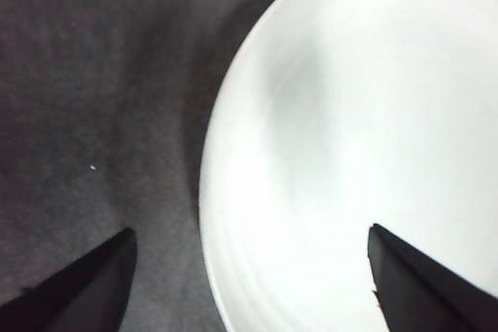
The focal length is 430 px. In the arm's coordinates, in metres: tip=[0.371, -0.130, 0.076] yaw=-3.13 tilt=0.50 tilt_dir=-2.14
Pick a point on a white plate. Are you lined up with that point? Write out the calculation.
White plate: pixel (388, 143)
Where the gripper would land: (229, 222)
Error right in the picture ≈ 0.075 m
Error up in the picture ≈ 0.029 m
Picture right, in the arm's axes = (cos(yaw), sin(yaw)) = (cos(-3.13), sin(-3.13)) = (-1.000, -0.012)
Picture up, in the arm's axes = (-sin(yaw), cos(yaw)) = (0.012, -1.000)
Move = error right × picture right + error up × picture up = 0.075 × (-1.000, -0.012) + 0.029 × (0.012, -1.000) = (-0.075, -0.030) m
Target = tip + move = (0.371, -0.130) + (-0.075, -0.030) = (0.296, -0.160) m
Length of the move = √((-0.075)² + (-0.030)²) = 0.081 m
Lined up (within 0.02 m)? 0.081 ≥ 0.02, so no
